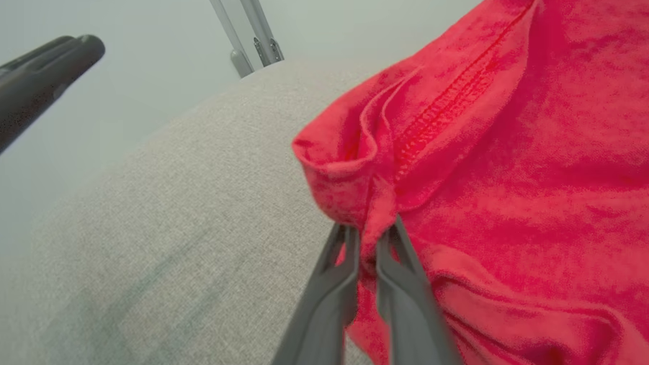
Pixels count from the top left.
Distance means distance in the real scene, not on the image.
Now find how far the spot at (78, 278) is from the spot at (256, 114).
23.0 cm

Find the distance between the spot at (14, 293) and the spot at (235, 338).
23.4 cm

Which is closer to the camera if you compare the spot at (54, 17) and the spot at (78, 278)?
the spot at (78, 278)

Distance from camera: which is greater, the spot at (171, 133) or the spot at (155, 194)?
the spot at (171, 133)

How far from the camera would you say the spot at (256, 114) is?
41.5 cm

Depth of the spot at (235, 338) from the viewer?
20.1 cm

